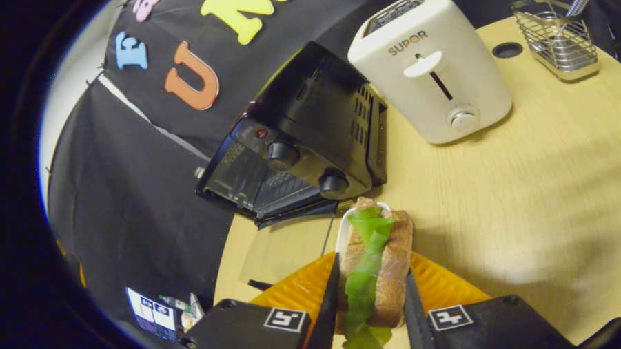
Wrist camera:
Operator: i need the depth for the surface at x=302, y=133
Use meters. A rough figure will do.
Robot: 0.20
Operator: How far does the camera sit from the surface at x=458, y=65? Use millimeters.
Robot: 126
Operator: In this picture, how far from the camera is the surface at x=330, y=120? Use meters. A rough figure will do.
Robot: 0.24
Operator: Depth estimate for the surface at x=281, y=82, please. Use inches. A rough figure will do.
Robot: 8
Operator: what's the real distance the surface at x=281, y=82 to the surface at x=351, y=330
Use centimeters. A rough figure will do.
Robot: 25
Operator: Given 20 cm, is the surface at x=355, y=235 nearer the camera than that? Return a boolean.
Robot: true
